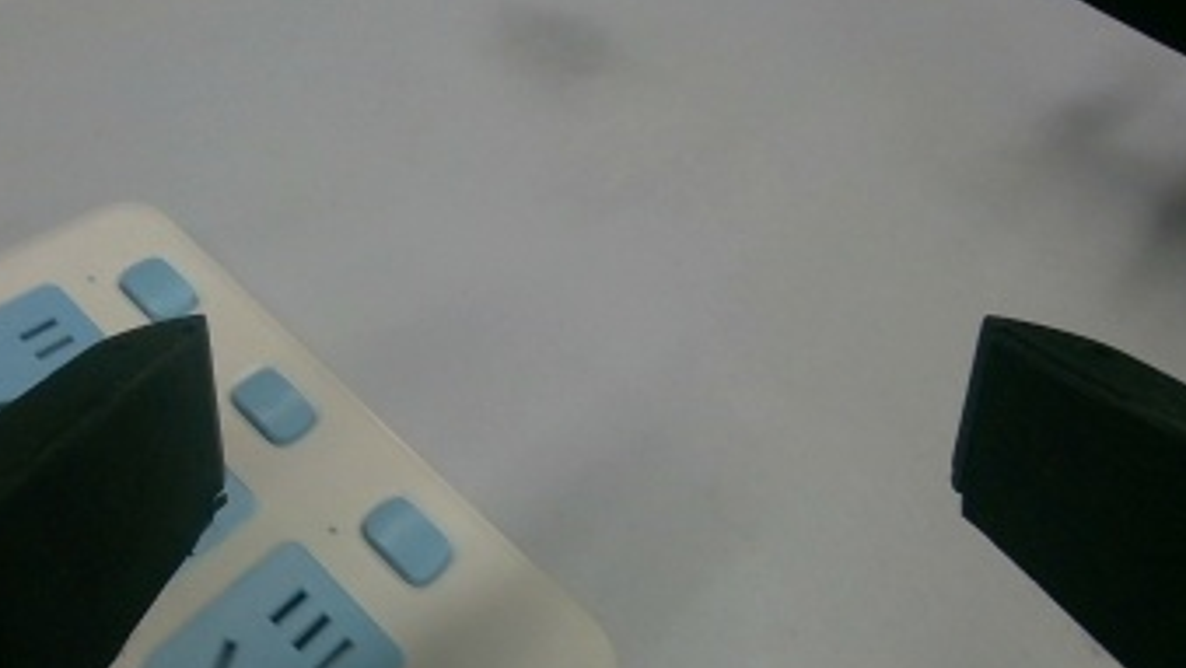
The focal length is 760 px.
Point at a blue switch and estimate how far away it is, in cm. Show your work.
Position in the image: (407, 540)
Edges: (376, 508), (440, 573)
Size in pixels = sqrt((440 - 376)**2 + (573 - 508)**2) = 91 px
Physical size ~ 1.9 cm
Depth = focal length * physical size / size in pixels = 760 * 1.9 / 91 = 15.9 cm
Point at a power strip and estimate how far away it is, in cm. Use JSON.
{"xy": [355, 599], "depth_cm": 15.0}
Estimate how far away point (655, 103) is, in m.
0.323
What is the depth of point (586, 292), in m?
0.249
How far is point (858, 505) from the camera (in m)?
0.221
